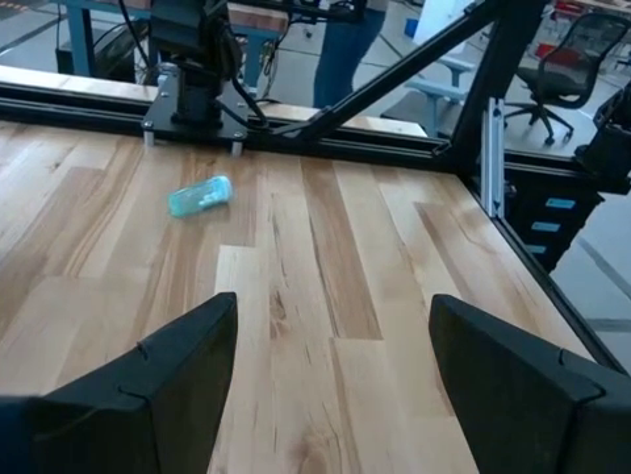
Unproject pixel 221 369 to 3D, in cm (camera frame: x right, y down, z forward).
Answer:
(-2.0, 2.8, 8.9)

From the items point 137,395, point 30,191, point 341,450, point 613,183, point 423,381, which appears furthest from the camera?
point 613,183

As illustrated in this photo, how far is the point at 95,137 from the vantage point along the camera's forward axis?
503mm

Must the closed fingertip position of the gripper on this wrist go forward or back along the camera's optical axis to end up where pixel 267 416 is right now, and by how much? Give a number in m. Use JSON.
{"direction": "forward", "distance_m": 0.151}

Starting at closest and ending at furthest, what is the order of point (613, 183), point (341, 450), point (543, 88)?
point (341, 450) → point (613, 183) → point (543, 88)

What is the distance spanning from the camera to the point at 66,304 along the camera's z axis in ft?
0.979

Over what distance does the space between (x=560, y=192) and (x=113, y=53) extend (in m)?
1.726

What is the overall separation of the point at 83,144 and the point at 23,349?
29.8 cm

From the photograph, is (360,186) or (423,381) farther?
(360,186)

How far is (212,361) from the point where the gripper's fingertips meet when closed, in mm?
39

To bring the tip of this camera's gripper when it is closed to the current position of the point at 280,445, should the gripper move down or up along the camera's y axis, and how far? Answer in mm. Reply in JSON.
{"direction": "down", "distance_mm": 102}

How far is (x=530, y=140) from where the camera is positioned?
11.148ft

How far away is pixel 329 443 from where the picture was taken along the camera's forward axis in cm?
25.5

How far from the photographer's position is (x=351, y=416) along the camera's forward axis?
0.891ft

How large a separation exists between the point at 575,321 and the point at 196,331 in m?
0.407

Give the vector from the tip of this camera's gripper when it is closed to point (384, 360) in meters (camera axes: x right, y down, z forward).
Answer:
(0.044, 0.070, 0.204)

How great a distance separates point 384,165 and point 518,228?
0.246 metres

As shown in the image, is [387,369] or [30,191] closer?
[387,369]

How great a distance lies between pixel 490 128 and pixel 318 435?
44.3 cm

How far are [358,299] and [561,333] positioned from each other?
18.3 centimetres

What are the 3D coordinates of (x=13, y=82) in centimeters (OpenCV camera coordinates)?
(-40.5, -20.7, 55.6)

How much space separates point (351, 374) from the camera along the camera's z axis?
0.298 m

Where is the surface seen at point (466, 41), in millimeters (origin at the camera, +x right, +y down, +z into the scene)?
(175, -228, 500)

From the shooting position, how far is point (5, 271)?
0.312 metres

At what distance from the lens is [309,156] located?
565 millimetres

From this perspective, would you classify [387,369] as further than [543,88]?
No

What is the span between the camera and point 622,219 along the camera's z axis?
2.640 metres
